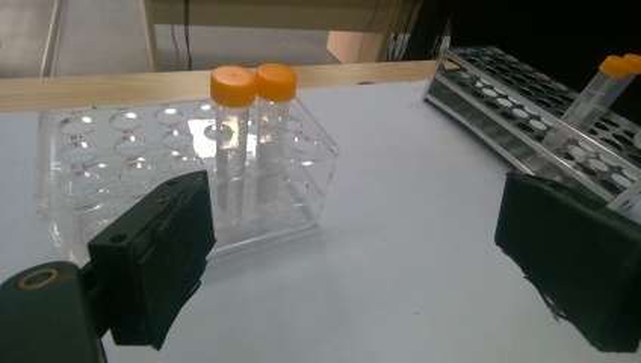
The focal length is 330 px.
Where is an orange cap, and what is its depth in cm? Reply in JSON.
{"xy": [232, 86], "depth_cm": 14.6}
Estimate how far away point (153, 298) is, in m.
0.066
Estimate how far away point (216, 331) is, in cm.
18.5
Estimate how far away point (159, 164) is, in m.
0.174
